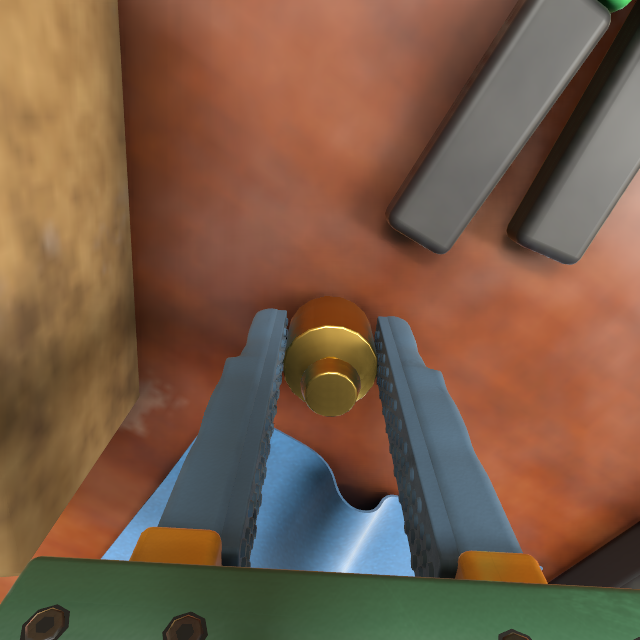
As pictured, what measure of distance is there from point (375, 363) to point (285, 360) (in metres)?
0.029

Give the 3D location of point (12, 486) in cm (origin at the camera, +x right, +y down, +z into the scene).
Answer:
(-7.3, 3.9, 11.0)

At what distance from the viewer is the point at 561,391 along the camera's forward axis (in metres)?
0.190

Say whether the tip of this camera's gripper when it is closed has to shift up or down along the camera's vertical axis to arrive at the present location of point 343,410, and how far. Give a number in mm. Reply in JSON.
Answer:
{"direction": "down", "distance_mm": 22}

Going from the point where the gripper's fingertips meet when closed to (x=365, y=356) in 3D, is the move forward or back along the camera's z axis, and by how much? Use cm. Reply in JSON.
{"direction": "back", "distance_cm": 1.8}

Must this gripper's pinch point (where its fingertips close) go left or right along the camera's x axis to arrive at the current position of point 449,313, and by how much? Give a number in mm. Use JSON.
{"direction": "right", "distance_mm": 46}

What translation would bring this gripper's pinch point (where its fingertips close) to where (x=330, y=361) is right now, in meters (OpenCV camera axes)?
(-0.001, 0.007, -0.030)

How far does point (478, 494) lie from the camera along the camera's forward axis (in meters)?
0.087

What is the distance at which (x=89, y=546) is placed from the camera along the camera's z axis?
228mm

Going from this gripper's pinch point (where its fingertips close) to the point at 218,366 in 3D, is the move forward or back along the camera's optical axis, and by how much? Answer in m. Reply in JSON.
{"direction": "forward", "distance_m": 0.019}

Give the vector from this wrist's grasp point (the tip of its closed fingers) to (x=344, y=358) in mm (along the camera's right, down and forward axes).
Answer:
(4, 7, -19)

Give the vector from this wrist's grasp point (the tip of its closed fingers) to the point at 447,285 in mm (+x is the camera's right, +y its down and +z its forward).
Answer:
(44, -18, 4)

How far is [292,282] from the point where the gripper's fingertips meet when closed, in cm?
2.4

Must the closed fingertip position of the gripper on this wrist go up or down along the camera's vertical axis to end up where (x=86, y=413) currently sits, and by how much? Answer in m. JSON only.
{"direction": "down", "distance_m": 0.024}

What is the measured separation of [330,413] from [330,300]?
4.4cm

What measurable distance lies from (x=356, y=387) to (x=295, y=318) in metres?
0.041

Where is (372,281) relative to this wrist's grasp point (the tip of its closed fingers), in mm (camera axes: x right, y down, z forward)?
(16, -19, 4)

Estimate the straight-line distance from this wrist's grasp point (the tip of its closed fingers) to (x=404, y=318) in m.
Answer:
0.031

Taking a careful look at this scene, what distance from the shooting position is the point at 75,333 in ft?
0.434

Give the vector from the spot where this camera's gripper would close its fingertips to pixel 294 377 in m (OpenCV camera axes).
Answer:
(-0.012, 0.014, -0.015)
